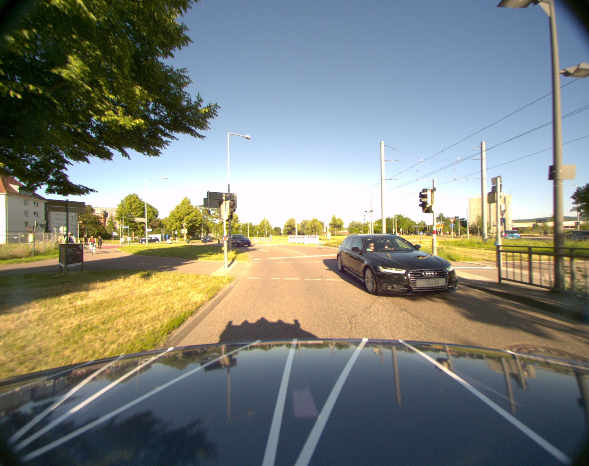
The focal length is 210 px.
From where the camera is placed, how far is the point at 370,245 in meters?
7.08

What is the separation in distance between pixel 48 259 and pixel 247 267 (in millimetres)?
14508

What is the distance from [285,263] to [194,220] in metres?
53.4

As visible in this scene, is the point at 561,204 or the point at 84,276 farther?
the point at 84,276

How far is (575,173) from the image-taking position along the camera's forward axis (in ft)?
13.4

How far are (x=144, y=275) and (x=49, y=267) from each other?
23.6 ft

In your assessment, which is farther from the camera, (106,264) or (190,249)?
(190,249)

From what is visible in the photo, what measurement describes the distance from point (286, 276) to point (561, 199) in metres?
7.27

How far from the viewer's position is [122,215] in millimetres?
49839

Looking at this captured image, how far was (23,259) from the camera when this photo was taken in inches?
542

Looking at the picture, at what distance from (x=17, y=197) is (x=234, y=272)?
24.7 ft

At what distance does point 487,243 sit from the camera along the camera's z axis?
16358 mm

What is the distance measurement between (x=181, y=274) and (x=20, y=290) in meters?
4.29

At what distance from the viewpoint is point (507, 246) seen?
14657 millimetres

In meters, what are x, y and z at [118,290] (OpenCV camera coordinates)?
(-5.41, 1.68, 6.33)

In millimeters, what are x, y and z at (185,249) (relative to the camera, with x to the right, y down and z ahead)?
(-11720, 1459, 21955)

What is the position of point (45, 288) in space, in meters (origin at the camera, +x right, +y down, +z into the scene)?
(-7.73, 1.64, 6.39)

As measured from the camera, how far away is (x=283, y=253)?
1640 centimetres

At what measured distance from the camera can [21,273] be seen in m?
9.31

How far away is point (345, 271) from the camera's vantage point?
7.50m

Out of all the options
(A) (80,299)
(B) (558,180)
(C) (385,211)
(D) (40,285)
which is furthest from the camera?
(C) (385,211)

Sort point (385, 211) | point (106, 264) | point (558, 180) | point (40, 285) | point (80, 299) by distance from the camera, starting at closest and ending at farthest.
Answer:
point (558, 180) → point (80, 299) → point (40, 285) → point (106, 264) → point (385, 211)
